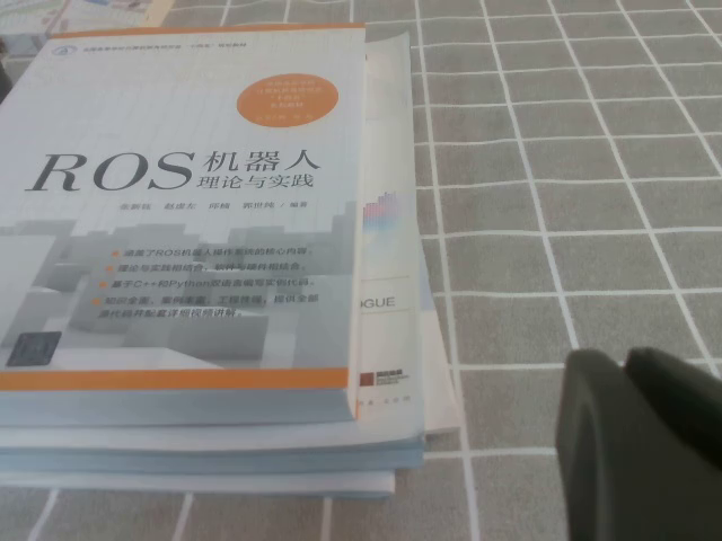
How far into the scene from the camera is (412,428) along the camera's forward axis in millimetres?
223

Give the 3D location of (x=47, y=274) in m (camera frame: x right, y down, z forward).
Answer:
(-0.115, -0.001, 0.259)

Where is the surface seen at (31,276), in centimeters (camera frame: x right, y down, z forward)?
(-12.1, -0.1, 25.9)

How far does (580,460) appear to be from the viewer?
10.8 centimetres

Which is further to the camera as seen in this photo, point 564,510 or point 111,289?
point 111,289

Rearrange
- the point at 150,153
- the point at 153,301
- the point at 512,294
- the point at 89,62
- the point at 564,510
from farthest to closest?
the point at 89,62
the point at 150,153
the point at 512,294
the point at 153,301
the point at 564,510

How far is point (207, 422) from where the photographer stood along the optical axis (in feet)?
0.75

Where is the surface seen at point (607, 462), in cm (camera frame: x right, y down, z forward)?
(3.0, 2.2, 8.0)

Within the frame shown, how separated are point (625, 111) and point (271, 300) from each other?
25.9 cm

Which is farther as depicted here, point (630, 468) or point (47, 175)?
point (47, 175)

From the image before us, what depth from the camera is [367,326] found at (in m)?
0.26

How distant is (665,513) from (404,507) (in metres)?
0.17

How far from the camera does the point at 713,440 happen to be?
0.09 meters

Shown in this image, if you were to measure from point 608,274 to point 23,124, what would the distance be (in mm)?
286

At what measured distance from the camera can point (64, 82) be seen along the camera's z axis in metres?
0.37

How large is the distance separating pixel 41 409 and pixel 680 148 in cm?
32.8

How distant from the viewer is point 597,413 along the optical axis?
9.4 centimetres

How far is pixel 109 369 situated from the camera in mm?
225

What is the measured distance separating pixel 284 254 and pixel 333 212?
3.1 cm

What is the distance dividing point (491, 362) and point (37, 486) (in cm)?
17.1

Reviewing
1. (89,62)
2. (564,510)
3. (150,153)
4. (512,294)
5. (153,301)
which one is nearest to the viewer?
(564,510)

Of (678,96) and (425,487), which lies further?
(678,96)

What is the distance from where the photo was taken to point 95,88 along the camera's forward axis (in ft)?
1.18
